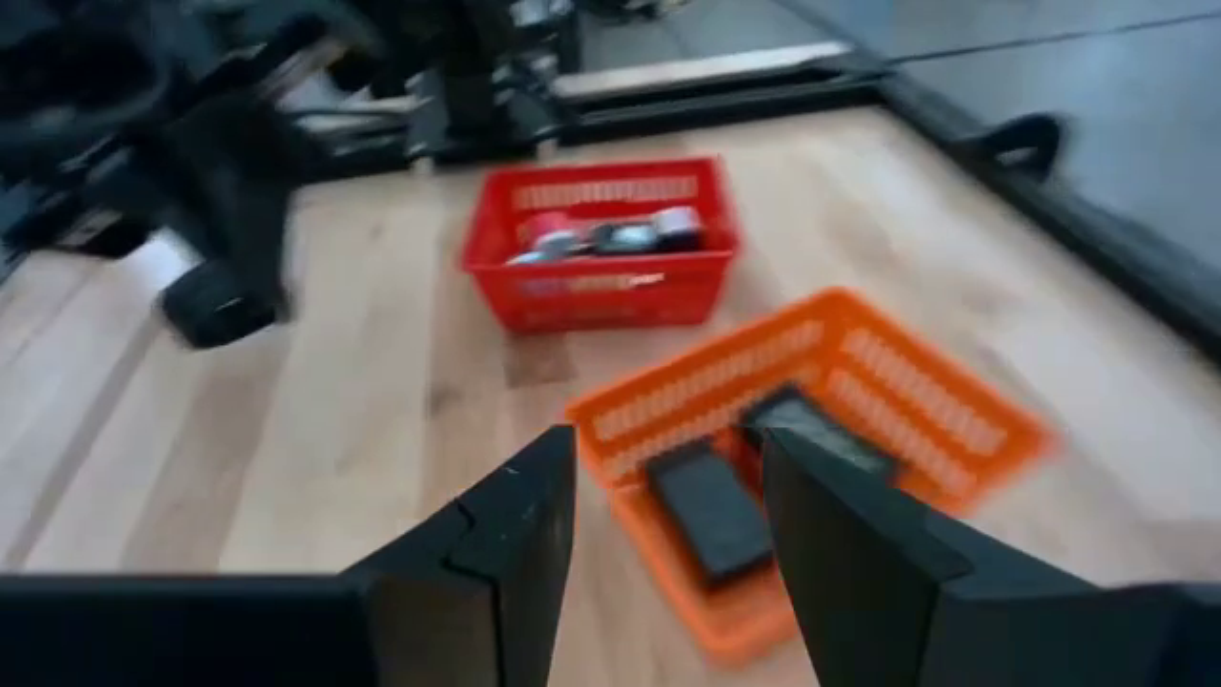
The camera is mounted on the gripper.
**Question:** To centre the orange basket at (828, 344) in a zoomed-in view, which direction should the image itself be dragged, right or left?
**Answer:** left

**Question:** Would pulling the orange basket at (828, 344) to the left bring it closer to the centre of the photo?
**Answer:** yes

